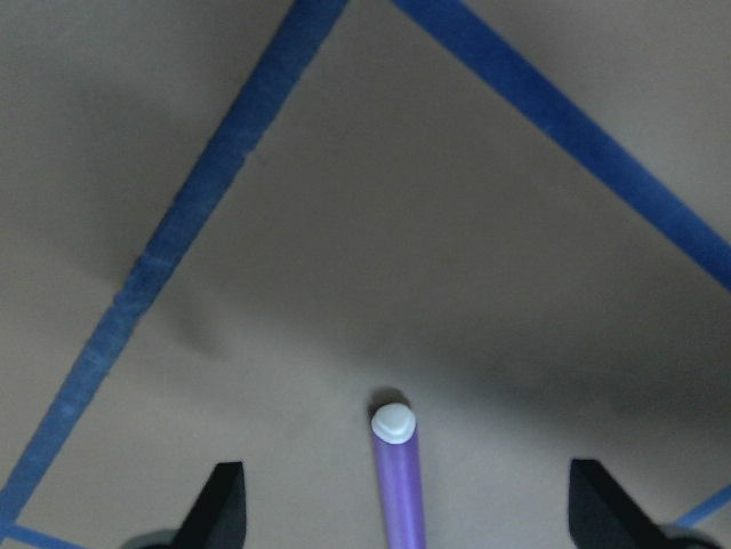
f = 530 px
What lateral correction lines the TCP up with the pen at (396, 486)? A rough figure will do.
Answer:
Roughly 2mm to the left for the pen at (396, 486).
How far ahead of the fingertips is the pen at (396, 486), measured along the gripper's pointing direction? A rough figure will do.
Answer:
Around 32mm forward.
